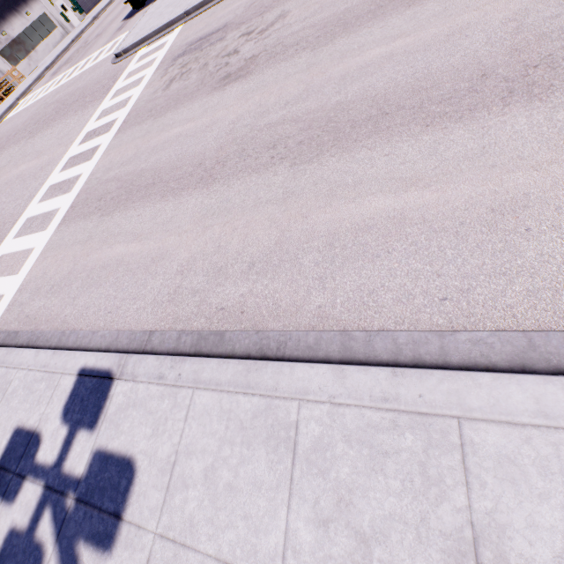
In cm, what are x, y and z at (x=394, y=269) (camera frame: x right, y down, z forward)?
(124, -14, 311)

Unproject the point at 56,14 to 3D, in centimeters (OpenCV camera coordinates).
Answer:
(-2632, -3127, 3297)

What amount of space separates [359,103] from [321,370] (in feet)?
14.8

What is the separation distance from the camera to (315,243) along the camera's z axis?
3.73m

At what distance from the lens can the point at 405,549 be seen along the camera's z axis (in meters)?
1.86

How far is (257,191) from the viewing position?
15.6ft

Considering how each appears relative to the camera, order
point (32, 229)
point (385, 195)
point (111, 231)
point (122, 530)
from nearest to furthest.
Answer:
point (122, 530), point (385, 195), point (111, 231), point (32, 229)

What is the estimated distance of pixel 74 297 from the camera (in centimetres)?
554

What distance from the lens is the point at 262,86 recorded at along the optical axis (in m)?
6.57

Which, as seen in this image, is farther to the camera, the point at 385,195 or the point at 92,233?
the point at 92,233

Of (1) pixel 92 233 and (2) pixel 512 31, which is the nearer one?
(2) pixel 512 31

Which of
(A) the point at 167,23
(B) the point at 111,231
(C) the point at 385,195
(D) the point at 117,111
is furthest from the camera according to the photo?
(A) the point at 167,23

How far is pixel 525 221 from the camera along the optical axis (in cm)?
279

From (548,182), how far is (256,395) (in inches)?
144

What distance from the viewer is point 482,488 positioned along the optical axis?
1.85m

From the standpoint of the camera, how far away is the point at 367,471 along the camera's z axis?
2.14 m

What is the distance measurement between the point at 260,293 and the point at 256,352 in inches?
32.0

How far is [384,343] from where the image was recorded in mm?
2717

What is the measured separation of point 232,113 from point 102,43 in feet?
73.7

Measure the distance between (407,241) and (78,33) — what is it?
139 ft

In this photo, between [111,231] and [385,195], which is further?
[111,231]

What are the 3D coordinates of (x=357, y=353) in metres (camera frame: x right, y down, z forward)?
(0.74, 0.71, 2.77)

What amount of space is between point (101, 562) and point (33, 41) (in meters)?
47.9
